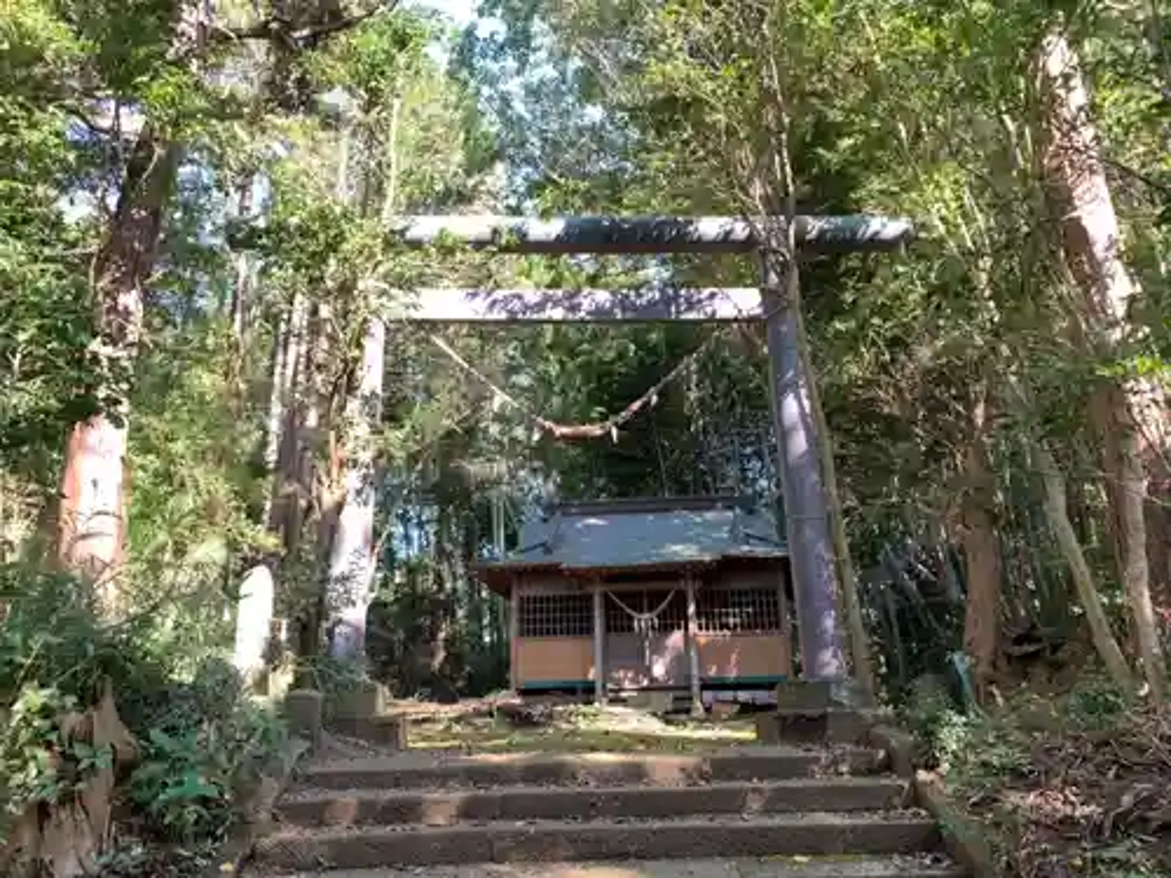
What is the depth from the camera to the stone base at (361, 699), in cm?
577.3
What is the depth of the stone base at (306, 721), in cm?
491.4
